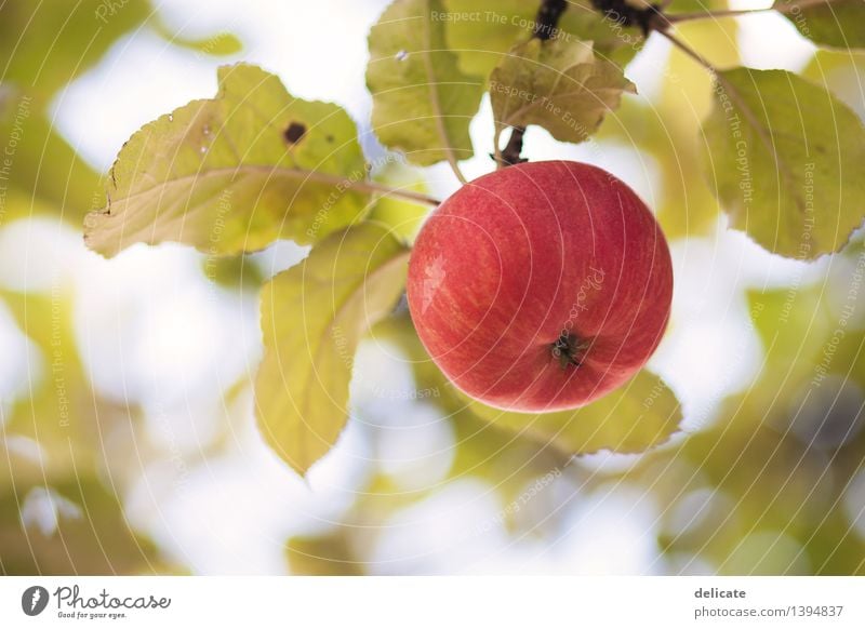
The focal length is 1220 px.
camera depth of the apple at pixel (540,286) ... 0.30 meters
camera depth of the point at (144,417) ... 0.46 meters
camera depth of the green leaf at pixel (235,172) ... 0.35 meters
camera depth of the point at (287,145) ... 0.36 meters
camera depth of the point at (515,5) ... 0.37 meters
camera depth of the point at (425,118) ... 0.35 meters
